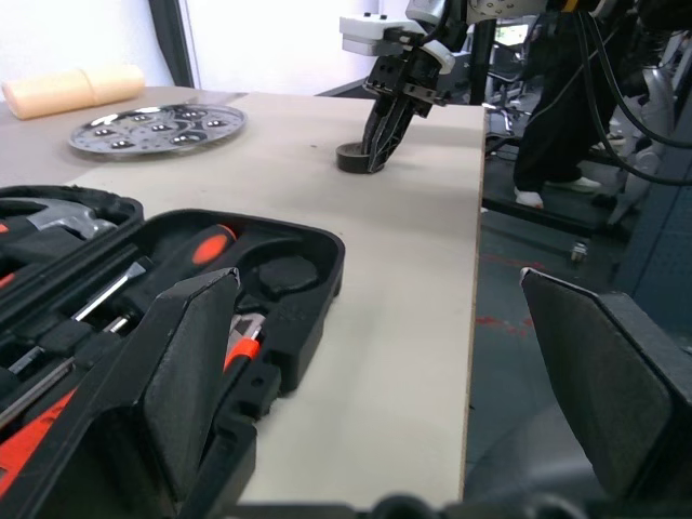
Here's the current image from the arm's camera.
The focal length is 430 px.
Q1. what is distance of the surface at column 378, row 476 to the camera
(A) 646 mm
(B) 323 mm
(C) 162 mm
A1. C

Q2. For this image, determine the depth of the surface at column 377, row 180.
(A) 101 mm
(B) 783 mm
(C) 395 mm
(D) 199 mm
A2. C

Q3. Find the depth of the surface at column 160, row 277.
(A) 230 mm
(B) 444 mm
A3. A

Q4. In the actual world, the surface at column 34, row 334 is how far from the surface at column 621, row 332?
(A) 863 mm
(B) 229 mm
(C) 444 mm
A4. B

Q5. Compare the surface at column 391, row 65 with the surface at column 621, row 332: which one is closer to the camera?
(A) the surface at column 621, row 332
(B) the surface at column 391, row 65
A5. A

